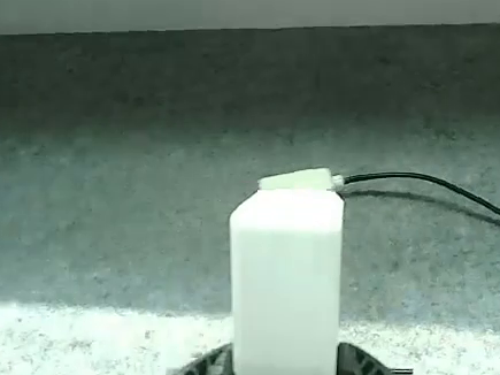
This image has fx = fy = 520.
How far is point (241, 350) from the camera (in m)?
0.110
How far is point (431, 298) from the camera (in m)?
0.340
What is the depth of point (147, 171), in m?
0.401
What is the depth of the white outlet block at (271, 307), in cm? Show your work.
True size ≈ 2.2 cm
Edges: (231, 307), (339, 307)
Size in pixels = 339 − 231 = 108 px
Distance from the camera = focal length × true size ÷ size in pixels = 520 × 2.2 ÷ 108 = 10.6 cm
